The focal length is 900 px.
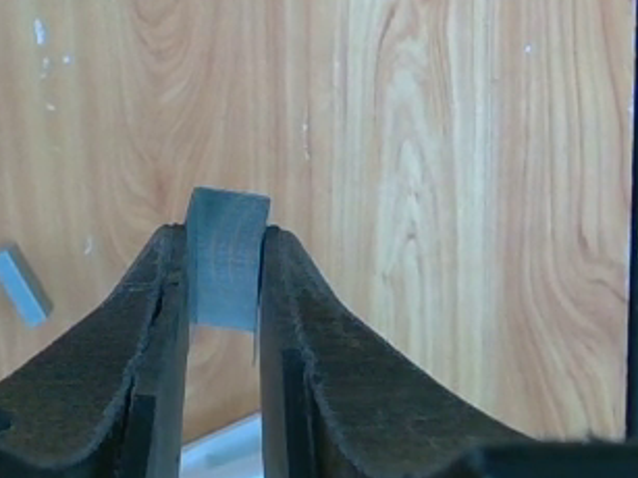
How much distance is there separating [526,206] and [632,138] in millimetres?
45

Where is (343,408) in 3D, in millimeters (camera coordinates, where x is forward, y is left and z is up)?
(82, -2, -15)

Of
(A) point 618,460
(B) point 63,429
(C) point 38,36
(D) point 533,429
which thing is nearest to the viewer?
(A) point 618,460

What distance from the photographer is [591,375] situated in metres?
0.355

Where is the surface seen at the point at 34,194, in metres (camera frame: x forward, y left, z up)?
(0.319, 0.104, 0.016)

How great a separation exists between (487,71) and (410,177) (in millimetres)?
47

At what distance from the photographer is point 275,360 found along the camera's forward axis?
10.3 cm

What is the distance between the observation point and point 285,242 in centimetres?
13.7

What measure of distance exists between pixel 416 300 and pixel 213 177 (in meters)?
0.088

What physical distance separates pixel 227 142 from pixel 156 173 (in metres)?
0.028

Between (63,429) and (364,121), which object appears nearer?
(63,429)

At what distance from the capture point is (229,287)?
141 millimetres

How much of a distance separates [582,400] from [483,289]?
2.31 inches

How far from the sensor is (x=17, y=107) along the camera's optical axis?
0.311 meters

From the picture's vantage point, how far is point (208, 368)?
1.120ft

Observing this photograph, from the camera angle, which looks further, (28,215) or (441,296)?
(441,296)

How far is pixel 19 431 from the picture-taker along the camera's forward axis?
7.1 centimetres

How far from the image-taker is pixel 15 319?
0.330 m

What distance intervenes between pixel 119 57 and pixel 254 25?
4.9cm

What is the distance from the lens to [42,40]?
306 millimetres

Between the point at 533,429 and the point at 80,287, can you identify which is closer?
the point at 80,287

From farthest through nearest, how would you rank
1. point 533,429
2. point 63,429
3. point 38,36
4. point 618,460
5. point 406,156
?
point 533,429 → point 406,156 → point 38,36 → point 63,429 → point 618,460

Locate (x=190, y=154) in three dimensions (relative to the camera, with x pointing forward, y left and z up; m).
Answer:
(0.321, 0.047, 0.031)
